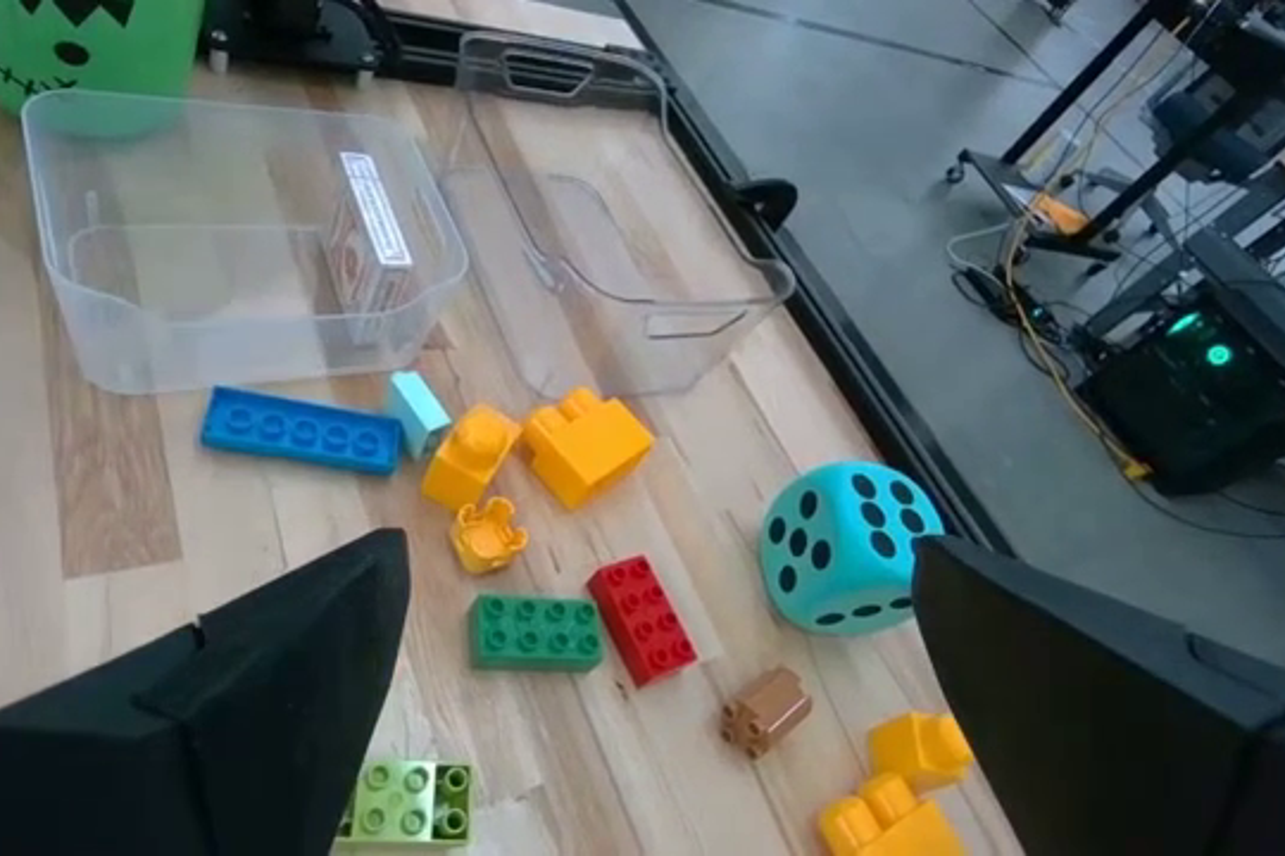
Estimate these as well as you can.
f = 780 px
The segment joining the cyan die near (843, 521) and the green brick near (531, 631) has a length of 0.19 meters.
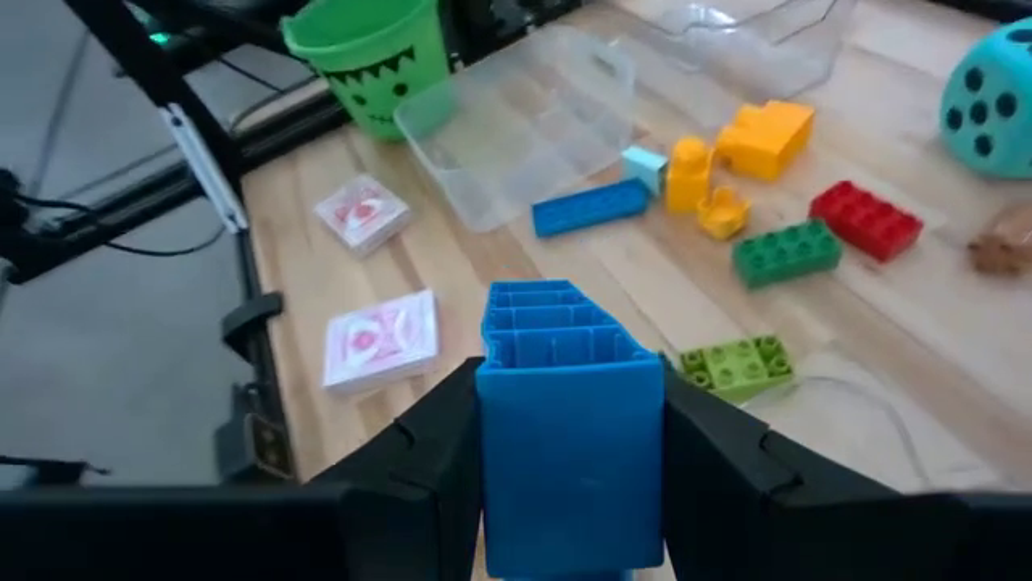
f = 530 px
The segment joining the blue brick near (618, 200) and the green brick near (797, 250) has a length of 0.15 meters.
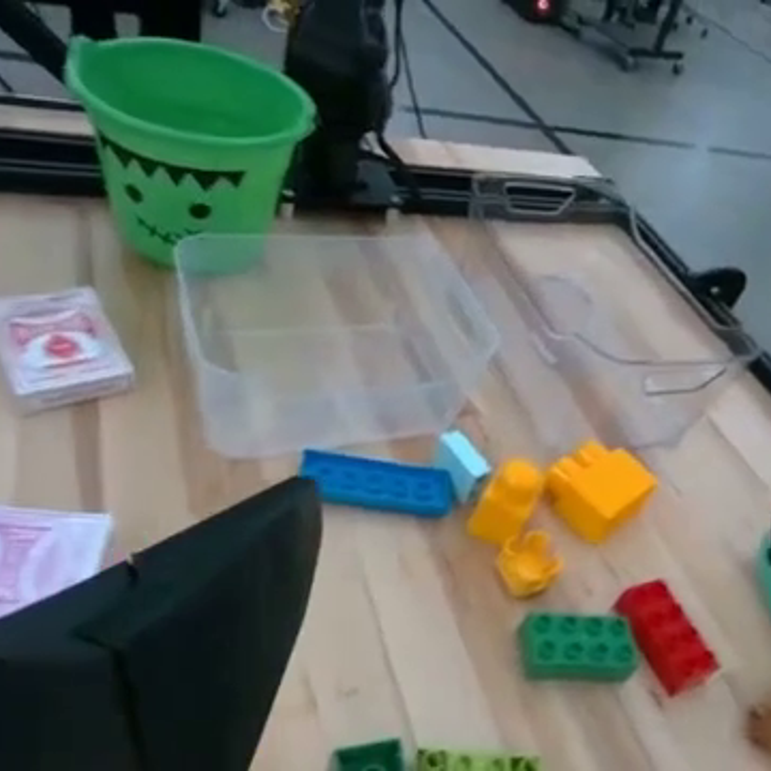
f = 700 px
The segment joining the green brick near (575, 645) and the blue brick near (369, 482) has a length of 0.16 meters.
